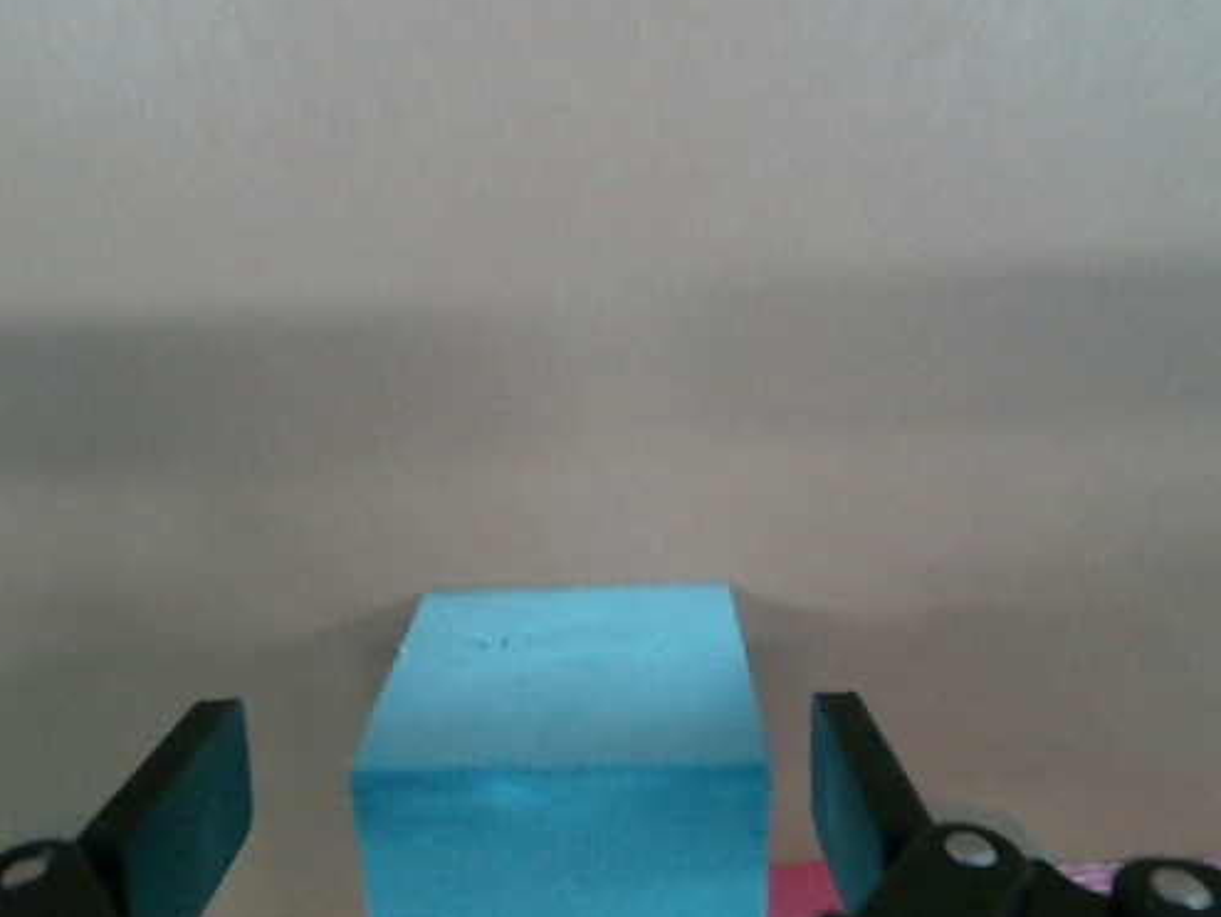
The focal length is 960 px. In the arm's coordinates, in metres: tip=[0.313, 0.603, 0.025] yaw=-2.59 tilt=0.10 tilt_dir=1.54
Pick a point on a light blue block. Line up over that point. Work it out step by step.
Light blue block: pixel (557, 750)
Going straight down, the gripper lands at: (533, 707)
Error right in the image ≈ 0.006 m
Error up in the image ≈ 0.010 m (measured in the arm's xy plane; from this camera angle, the point appears below the landing spot)
Image right, in the arm's axes = (cos(yaw), sin(yaw)) = (cos(-2.59), sin(-2.59)) = (-0.852, -0.524)
Image up, in the arm's axes = (-sin(yaw), cos(yaw)) = (0.524, -0.852)
Move = error right × image right + error up × image up = 0.006 × (-0.852, -0.524) + 0.010 × (0.524, -0.852) = (0.000, -0.012) m
Goal = tip + move = (0.313, 0.603) + (0.000, -0.012) = (0.313, 0.591) m
Distance to move = √(0.000² + (-0.012)²) = 0.012 m
Lined up before the move (within 0.02 m)? 0.012 < 0.02, so yes
